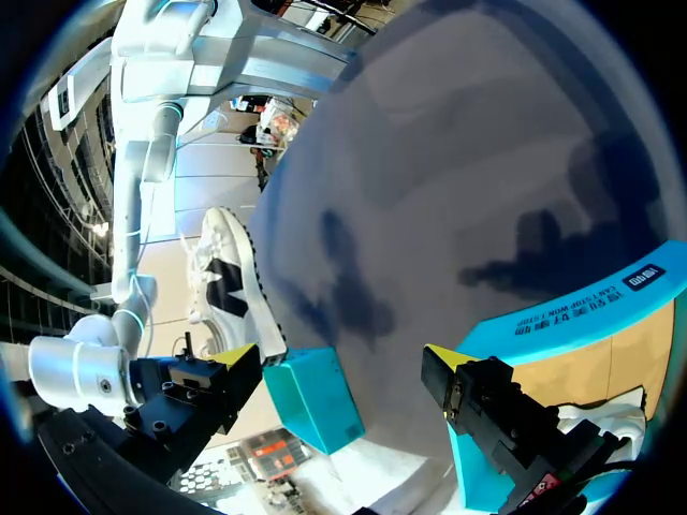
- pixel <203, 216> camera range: 2.091 m.
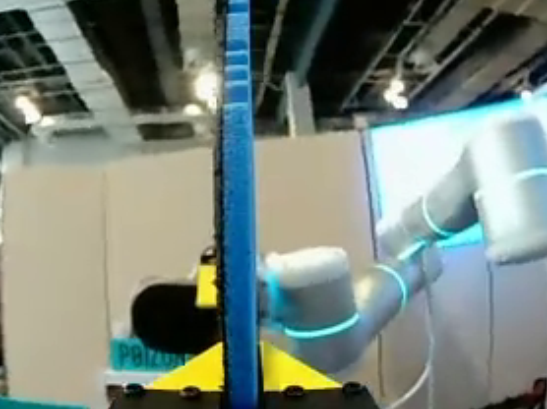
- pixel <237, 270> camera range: 0.092 m.
